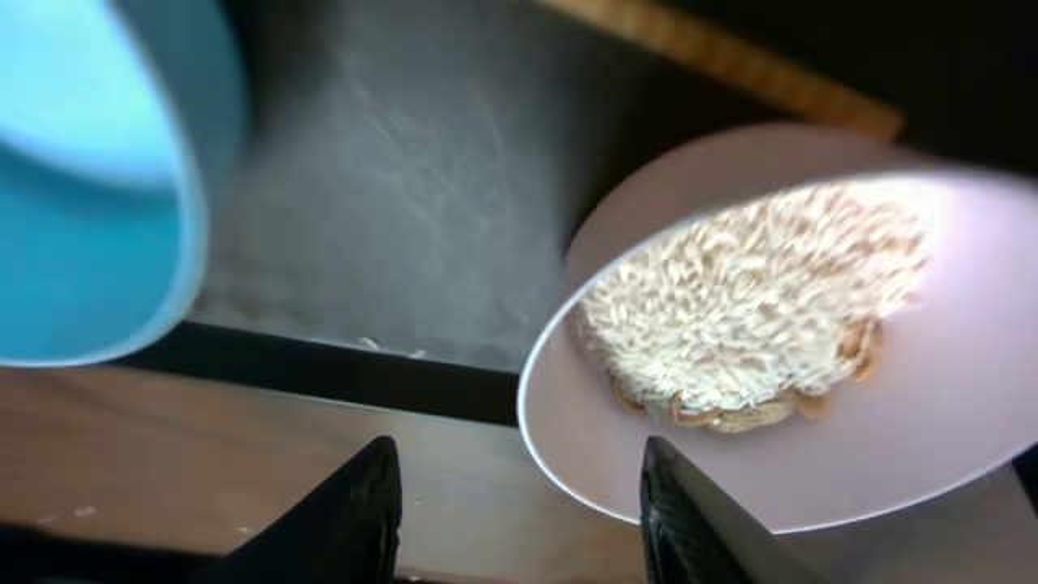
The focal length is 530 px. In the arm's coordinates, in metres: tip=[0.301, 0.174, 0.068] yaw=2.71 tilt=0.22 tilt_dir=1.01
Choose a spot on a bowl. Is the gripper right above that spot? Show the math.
Bowl: at (928, 424)
Where the gripper would land: (522, 260)
Error right in the image ≈ 0.120 m
Error up in the image ≈ -0.037 m
Image right, in the arm's axes = (cos(yaw), sin(yaw)) = (cos(2.71), sin(2.71)) = (-0.908, 0.418)
Image up, in the arm's axes = (-sin(yaw), cos(yaw)) = (-0.418, -0.908)
Move = error right × image right + error up × image up = 0.120 × (-0.908, 0.418) + (-0.037) × (-0.418, -0.908) = (-0.093, 0.084) m
Goal = tip + move = (0.301, 0.174) + (-0.093, 0.084) = (0.208, 0.258) m
Distance to move = √((-0.093)² + 0.084²) = 0.125 m
Lined up (within 0.02 m)? 0.125 ≥ 0.02, so no
